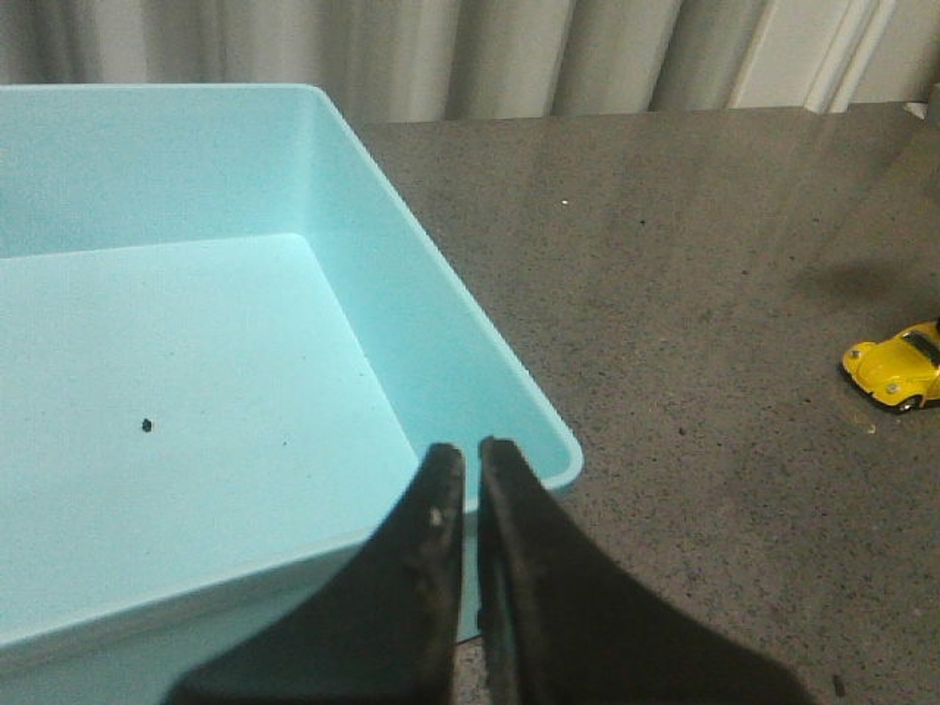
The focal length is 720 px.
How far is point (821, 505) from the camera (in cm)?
37.7
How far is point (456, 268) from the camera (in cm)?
48.5
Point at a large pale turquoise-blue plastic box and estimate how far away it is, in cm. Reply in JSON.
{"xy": [243, 341], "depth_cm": 38.3}
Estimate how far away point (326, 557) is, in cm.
18.9
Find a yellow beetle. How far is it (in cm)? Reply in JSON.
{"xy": [896, 370], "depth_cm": 44.9}
